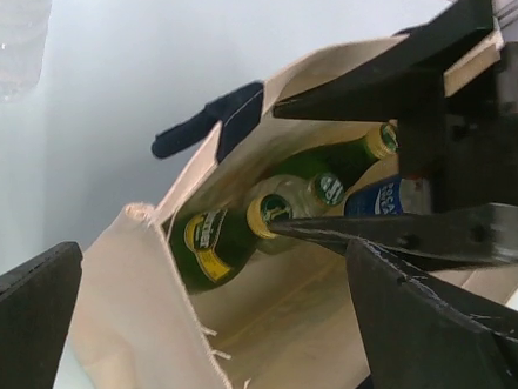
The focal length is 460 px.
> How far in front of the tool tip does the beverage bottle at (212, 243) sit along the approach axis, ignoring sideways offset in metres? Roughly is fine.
0.10 m
